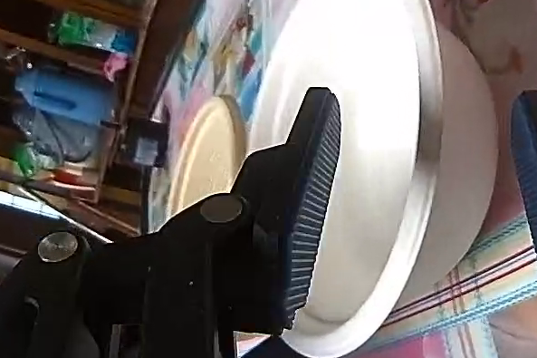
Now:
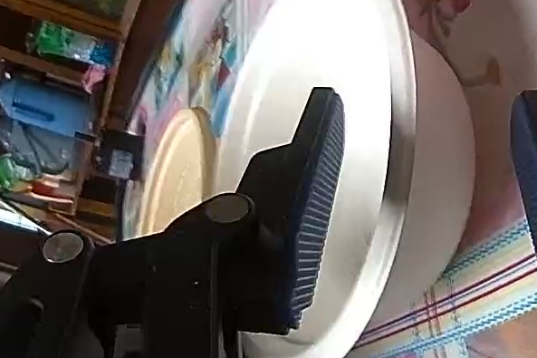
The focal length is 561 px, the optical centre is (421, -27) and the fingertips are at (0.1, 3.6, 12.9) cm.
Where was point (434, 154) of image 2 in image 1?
[457, 139]
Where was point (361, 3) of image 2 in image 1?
out of view
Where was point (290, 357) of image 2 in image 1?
[318, 336]
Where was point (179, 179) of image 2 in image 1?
[207, 166]
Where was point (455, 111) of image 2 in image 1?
[478, 99]
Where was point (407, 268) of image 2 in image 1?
[434, 246]
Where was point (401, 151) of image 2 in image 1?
[430, 133]
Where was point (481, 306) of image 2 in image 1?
[503, 285]
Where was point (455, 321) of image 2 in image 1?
[478, 299]
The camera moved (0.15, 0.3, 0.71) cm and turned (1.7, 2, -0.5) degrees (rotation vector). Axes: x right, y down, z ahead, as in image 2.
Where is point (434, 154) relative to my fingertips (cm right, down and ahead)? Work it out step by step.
In image 1: (457, 139)
Lens distortion: small
Without the rotation = (457, 139) rotated by (-1.7, -2, 0.5) degrees = (436, 157)
Parallax in y = 157 - 154 = 3 px, too small to triangulate
Estimated depth ≈ 13.6 cm
Right of the camera ≈ 0.3 cm
Down from the camera ≈ 4.6 cm
Offset = (right, down, depth) - fingertips = (0.3, 4.6, 13.6) - (0.1, 3.6, 12.9) = (0.2, 1.0, 0.7) cm
Is that point where the fingertips would close? maybe
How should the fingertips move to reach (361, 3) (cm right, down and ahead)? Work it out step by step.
In image 1: out of view, so can't triangulate
Estimated depth ≈ 16.7 cm
Right of the camera = (x - centre x) · depth / focal length = (361 - 421) · 16.7 / 561 = -1.8 cm
Down from the camera = (y - centre y) · depth / focal length = (3 - (-27)) · 16.7 / 561 = 0.9 cm
Offset = (right, down, depth) - fingertips = (-1.8, 0.9, 16.7) - (0.1, 3.6, 12.9) = (-1.9, -2.7, 3.8) cm
Is that point where the fingertips would close? no
